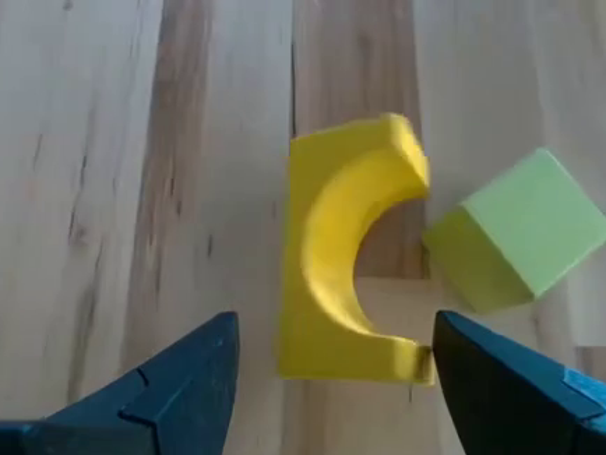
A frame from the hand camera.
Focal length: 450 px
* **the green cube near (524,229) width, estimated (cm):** 2.9
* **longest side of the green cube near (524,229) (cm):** 4.2
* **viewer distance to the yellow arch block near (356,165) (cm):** 10.9
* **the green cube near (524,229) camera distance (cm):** 11.3
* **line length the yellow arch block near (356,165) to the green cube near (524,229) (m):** 0.046
